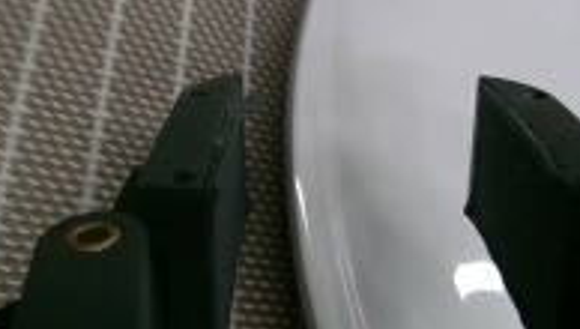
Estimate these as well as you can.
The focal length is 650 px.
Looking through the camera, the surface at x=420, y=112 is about 13.8 cm away.
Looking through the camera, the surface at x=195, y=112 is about 8.5 cm away.
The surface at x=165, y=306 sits 7.3 cm from the camera.
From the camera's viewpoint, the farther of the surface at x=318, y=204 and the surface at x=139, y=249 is the surface at x=318, y=204.
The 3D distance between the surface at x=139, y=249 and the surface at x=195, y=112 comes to 2.5 cm.
